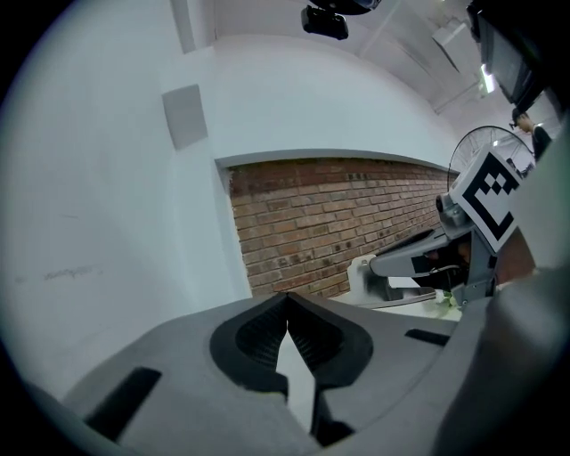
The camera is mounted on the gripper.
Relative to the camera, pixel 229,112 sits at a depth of 50.5 centimetres.
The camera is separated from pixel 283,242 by 68.6 centimetres.
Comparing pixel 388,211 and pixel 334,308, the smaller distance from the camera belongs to pixel 334,308.
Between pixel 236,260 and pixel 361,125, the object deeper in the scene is pixel 361,125.
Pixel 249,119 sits 52.6 centimetres from the camera.
